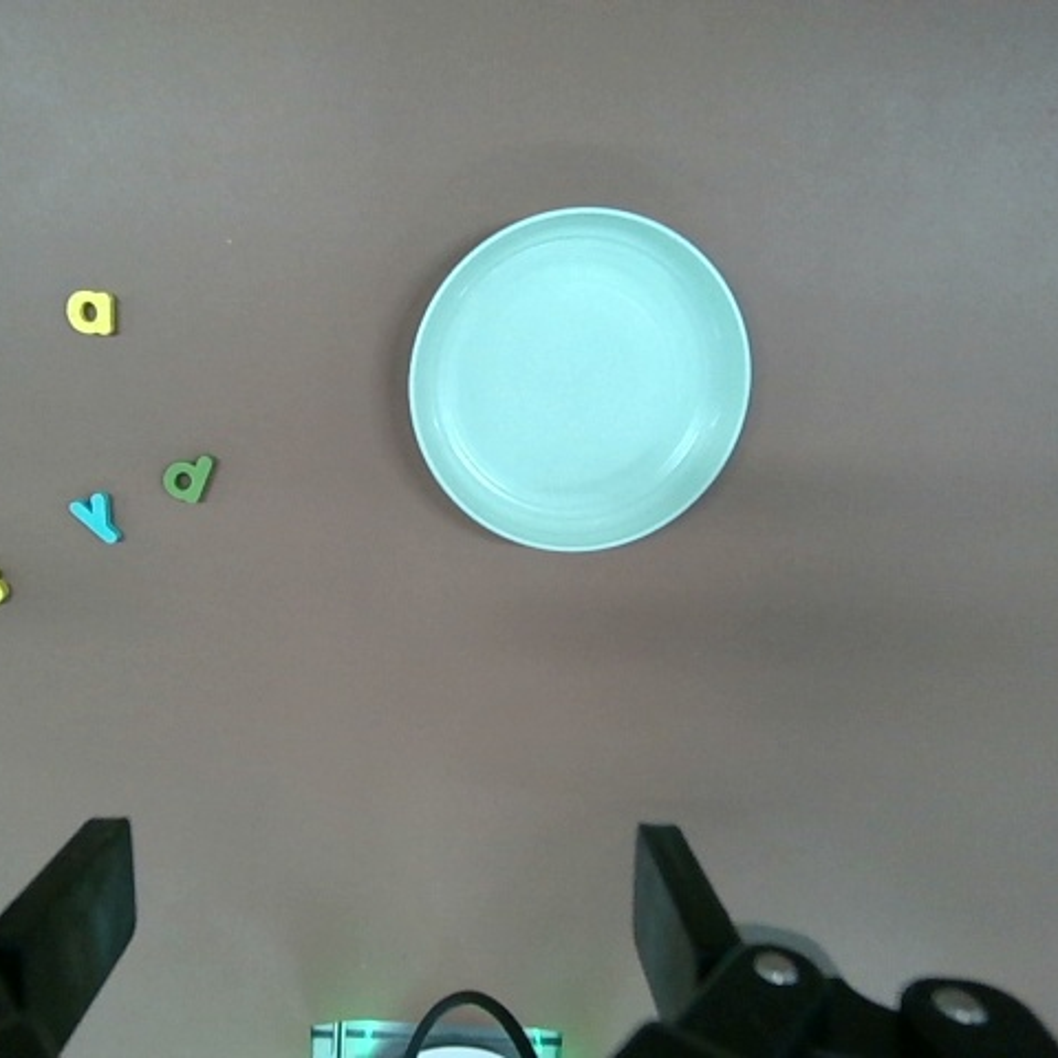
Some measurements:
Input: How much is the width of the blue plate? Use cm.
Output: 19.7 centimetres
